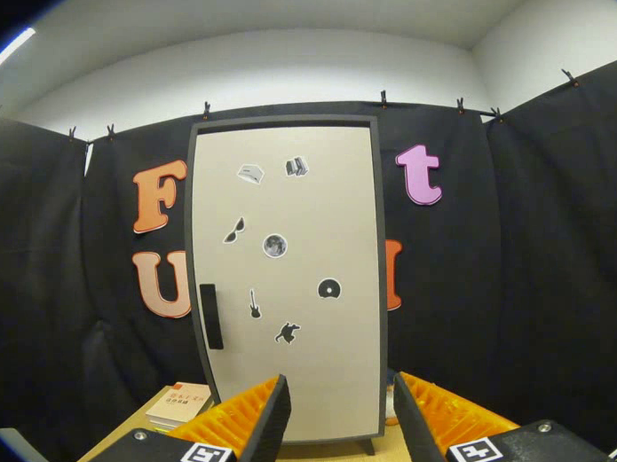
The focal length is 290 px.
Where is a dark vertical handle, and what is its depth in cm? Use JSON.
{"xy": [211, 316], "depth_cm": 50.0}
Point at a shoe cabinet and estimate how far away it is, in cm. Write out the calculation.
Position in the image: (288, 277)
Edge pixels: (188, 283), (385, 277)
Apparent size = sqrt((385 - 188)^2 + (283 - 277)^2) = 197 px
Actual size: about 38.4 cm
Distance = focal length * actual size / apparent size = 290 * 38.4 / 197 = 56.5 cm
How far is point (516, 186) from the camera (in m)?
0.997
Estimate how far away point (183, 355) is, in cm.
100.7
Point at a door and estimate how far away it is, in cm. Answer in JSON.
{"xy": [304, 220], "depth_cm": 53.3}
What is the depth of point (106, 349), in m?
0.901
